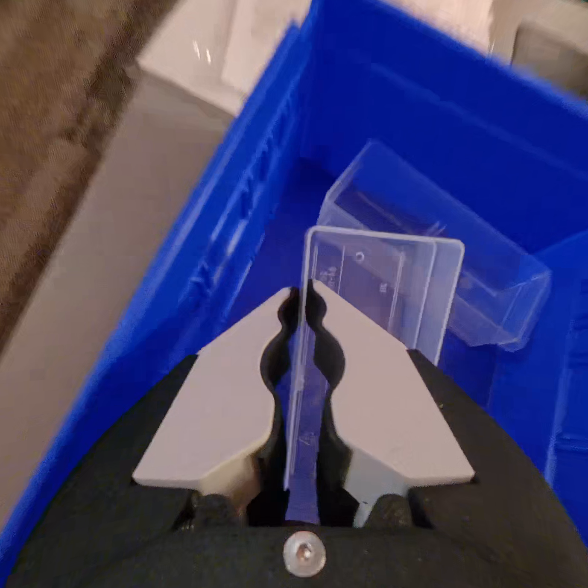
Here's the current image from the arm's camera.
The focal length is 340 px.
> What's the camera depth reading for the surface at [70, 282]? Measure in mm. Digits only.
207
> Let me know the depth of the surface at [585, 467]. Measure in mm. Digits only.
150
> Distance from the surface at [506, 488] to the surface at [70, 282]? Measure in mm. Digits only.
229
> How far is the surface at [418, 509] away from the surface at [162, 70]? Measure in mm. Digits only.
301
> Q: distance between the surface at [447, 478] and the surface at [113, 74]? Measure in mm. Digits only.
1596
